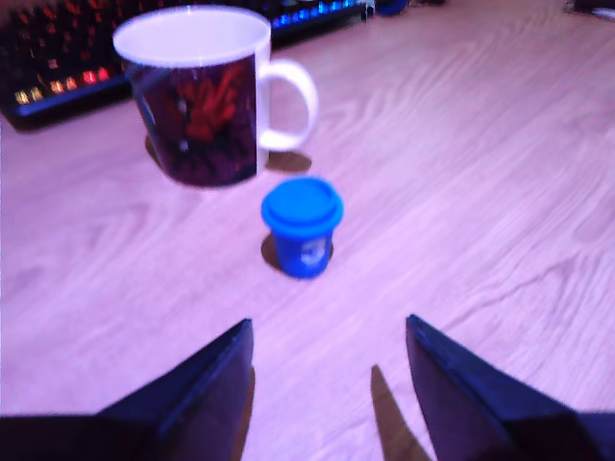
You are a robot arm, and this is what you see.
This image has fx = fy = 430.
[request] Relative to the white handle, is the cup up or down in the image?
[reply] down
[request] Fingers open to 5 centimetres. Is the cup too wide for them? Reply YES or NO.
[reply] NO.
